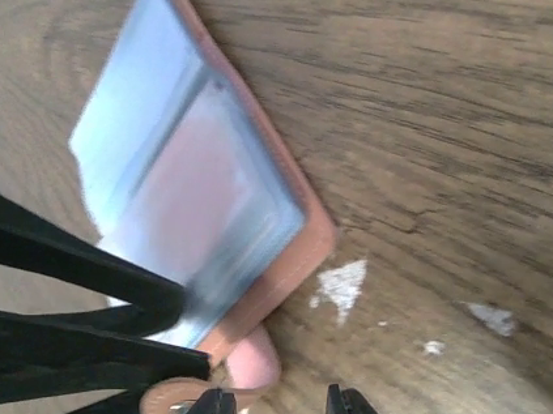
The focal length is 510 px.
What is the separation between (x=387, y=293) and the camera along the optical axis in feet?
0.426

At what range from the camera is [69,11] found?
31.0 centimetres

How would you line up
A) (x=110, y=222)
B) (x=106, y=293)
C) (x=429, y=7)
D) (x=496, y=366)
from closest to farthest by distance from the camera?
(x=496, y=366), (x=429, y=7), (x=106, y=293), (x=110, y=222)

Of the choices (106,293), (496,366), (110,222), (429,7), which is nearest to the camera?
(496,366)

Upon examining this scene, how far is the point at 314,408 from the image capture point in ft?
0.468

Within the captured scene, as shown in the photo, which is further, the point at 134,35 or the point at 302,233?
the point at 134,35

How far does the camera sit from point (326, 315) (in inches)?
5.66

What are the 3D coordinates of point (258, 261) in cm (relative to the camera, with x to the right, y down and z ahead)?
(-0.6, 1.7, 15.5)

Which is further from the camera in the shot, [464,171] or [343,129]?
[343,129]

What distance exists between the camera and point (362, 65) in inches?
5.66

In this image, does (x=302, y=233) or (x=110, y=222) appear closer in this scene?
(x=302, y=233)

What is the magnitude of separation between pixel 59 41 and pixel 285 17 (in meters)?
0.207

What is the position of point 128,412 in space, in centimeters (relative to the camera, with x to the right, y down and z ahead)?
(-4.0, 5.5, 13.3)

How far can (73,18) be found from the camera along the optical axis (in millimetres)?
304

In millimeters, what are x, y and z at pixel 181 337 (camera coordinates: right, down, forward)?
(-34, 47, 179)

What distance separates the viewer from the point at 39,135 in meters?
0.327

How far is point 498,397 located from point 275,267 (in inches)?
2.86

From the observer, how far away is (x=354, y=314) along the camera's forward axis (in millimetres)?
137

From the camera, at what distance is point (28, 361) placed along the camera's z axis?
10.2cm

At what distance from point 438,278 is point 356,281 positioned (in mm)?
24

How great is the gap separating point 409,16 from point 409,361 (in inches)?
3.46

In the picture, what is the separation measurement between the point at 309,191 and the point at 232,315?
0.159 ft

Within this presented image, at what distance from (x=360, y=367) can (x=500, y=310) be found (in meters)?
0.041
